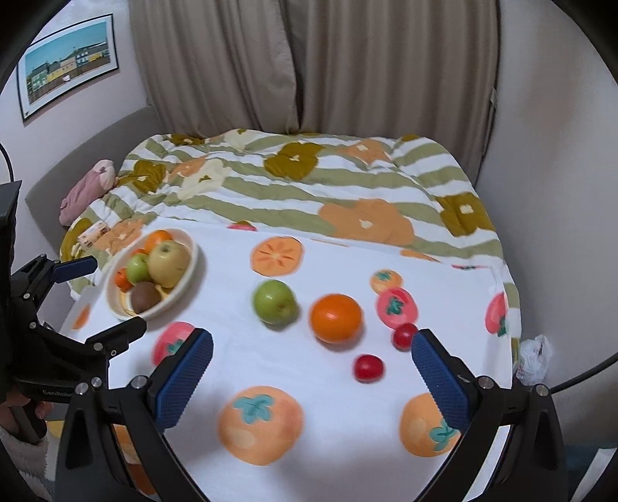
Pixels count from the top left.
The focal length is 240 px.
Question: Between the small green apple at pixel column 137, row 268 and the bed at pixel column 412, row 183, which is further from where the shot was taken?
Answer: the bed

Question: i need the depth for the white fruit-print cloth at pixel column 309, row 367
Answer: ~25.5 centimeters

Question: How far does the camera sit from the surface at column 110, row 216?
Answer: ~77.0 centimeters

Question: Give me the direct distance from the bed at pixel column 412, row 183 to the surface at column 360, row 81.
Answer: ~69.0 centimeters

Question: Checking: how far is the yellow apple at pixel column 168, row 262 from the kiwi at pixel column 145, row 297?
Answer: ~6.3 centimeters

